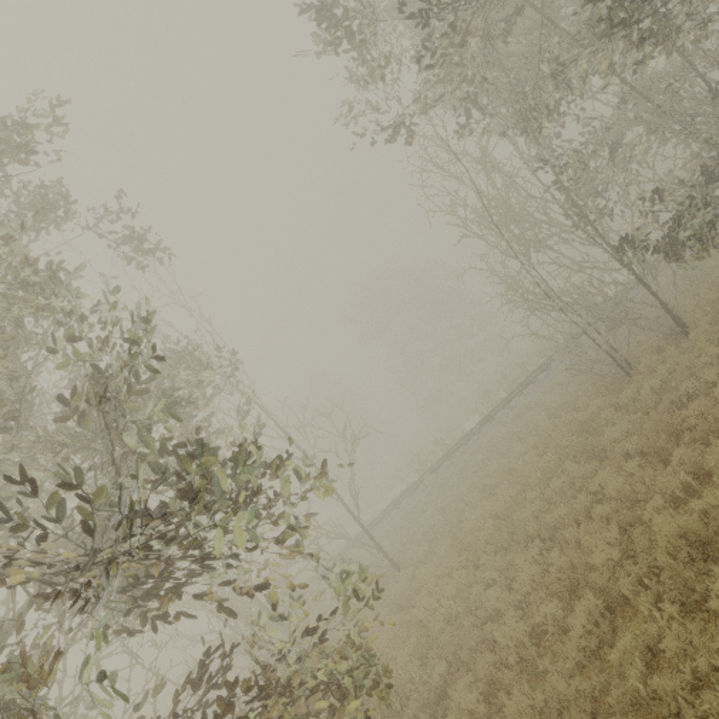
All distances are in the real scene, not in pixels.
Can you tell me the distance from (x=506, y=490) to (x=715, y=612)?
8.11 metres

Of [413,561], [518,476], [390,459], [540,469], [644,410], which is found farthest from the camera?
[390,459]

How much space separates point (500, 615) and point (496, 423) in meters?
14.6

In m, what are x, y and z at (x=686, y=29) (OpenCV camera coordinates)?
(7.99, -8.03, 10.09)

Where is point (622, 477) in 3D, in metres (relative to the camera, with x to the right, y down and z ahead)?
(5.25, 2.34, 8.72)

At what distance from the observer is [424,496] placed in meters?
22.5

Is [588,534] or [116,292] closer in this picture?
[116,292]

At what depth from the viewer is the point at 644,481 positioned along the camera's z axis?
8.35 metres

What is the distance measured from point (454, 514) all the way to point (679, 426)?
29.0 feet

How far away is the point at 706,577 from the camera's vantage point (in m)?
5.28

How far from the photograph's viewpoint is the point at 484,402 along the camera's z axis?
29.2 metres

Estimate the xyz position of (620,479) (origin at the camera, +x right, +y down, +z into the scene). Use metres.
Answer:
(5.10, 2.32, 8.57)

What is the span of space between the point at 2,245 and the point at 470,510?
1386 cm

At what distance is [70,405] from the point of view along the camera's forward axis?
5106 millimetres

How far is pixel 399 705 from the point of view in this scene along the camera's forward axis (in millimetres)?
8658

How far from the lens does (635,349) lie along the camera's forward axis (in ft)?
47.8

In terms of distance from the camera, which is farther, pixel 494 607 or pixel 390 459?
pixel 390 459

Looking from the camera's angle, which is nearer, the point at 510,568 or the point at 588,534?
the point at 588,534

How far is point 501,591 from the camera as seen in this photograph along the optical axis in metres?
9.07

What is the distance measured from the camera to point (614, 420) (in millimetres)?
11547

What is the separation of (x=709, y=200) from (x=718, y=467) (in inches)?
228

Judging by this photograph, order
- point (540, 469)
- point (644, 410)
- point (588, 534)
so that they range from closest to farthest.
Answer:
point (588, 534), point (644, 410), point (540, 469)

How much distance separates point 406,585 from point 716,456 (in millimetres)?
9540
